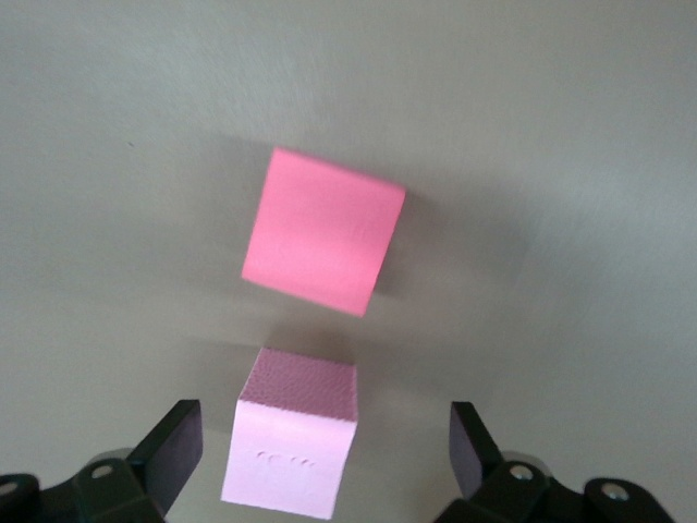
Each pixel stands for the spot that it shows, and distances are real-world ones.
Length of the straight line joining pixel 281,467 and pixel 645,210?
25 cm
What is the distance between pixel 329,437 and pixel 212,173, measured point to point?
My estimate is 16 cm.
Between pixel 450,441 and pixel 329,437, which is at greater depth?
It would be pixel 329,437.
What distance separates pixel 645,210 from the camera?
Maybe 24 cm.
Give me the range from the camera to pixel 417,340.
About 26 cm.
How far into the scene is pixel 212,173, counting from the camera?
I'd say 24 cm.
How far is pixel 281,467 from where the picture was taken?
It's 22 cm away.
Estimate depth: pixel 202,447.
Somewhere near 15 cm.
